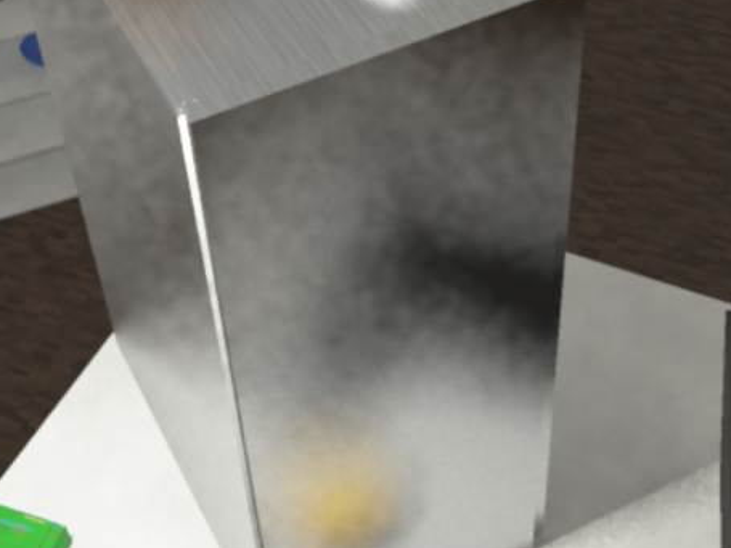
camera range to the surface at <582, 351> (cm): 133
Distance (the surface at <500, 524>, the surface at <582, 351>) (cm): 24
range offset the surface at <158, 383> behind the surface at <432, 365> (cm): 23
camera range to the surface at <500, 524> (cm): 114
depth of the surface at <346, 492> (cm): 101
distant one of the surface at <577, 367>, the surface at <442, 449>: surface at <577, 367>
Distance (the surface at <158, 383>, the surface at <442, 449>) (cm): 27
